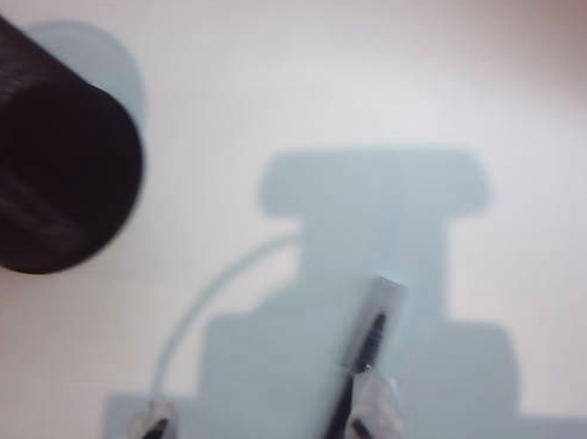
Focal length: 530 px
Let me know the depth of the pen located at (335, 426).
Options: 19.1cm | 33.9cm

19.1cm

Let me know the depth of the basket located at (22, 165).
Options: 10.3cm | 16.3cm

16.3cm

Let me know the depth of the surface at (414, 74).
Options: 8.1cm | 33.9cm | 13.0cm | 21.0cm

21.0cm

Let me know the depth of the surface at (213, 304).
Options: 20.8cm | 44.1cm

20.8cm

